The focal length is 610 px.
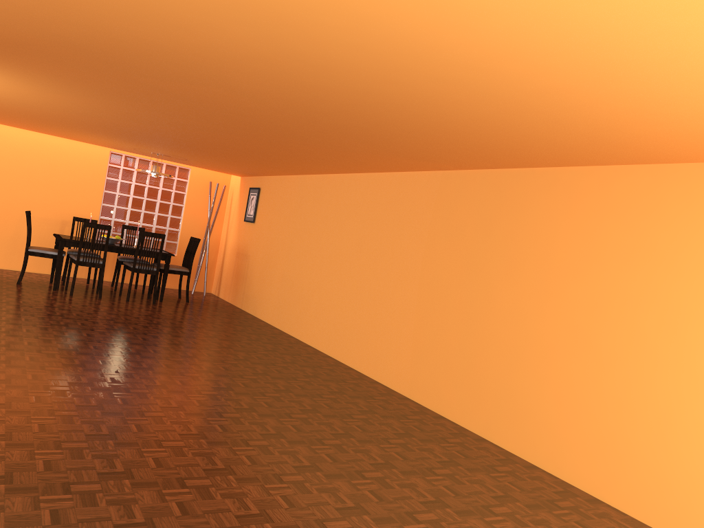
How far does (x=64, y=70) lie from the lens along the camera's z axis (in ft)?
10.9

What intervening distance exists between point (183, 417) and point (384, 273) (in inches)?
90.2

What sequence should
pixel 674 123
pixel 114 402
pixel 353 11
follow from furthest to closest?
pixel 114 402
pixel 674 123
pixel 353 11

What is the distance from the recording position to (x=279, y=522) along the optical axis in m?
2.23

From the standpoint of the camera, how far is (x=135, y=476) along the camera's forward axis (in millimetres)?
2403

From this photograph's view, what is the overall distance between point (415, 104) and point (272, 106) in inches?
36.7

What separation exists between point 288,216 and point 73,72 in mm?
3675

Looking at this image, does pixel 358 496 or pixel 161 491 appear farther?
pixel 358 496

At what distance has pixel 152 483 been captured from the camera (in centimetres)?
237

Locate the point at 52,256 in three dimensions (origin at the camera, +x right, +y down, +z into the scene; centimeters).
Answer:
(-329, -9, 670)

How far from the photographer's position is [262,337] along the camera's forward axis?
597 centimetres

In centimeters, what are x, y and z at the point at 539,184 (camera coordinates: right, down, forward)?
(114, -48, 371)

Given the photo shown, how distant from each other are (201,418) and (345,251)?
270 cm

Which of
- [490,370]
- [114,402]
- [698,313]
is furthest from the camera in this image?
[490,370]

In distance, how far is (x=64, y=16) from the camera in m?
2.33

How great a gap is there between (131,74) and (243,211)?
16.7ft

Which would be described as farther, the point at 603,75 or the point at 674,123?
the point at 674,123

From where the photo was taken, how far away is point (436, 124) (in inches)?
120

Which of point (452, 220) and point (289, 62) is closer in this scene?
point (289, 62)

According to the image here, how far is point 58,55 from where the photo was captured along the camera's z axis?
2.99 m

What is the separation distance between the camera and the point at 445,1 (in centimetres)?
159

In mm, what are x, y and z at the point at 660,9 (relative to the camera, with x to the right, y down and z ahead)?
(720, -595, 1423)

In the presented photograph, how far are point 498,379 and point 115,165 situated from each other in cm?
623
